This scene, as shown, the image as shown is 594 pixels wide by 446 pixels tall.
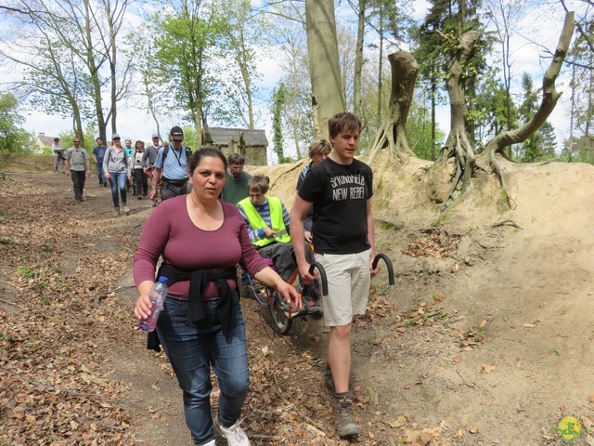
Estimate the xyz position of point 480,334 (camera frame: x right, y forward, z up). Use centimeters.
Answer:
(187, 390, -113)

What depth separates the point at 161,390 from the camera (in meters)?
3.32

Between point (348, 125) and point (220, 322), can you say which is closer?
point (220, 322)

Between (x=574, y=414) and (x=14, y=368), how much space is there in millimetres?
4412

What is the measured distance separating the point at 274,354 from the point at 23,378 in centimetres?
229

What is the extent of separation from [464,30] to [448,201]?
12281 millimetres

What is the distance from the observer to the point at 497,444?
2.79 m

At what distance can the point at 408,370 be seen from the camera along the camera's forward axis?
12.1 ft

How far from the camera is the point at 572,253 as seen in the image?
417 cm

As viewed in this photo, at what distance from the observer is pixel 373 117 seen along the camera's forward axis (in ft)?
104

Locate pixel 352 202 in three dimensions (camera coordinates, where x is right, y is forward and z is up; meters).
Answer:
(0.44, 3.03, 0.17)

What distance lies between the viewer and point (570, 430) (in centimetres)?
275

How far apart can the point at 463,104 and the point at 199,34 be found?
24277 mm

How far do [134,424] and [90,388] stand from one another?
58cm

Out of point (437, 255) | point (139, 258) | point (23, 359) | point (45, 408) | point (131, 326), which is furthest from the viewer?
point (437, 255)

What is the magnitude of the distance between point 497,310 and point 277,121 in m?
34.1

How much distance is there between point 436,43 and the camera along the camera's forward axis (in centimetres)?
1888

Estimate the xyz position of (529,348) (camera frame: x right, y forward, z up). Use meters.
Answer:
(2.11, 3.47, -1.14)

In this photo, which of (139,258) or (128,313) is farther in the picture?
(128,313)

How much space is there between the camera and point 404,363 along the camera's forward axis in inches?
150

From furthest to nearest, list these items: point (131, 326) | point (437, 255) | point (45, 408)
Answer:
point (437, 255) → point (131, 326) → point (45, 408)

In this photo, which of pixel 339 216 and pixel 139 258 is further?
pixel 339 216

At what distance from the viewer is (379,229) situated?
656 centimetres
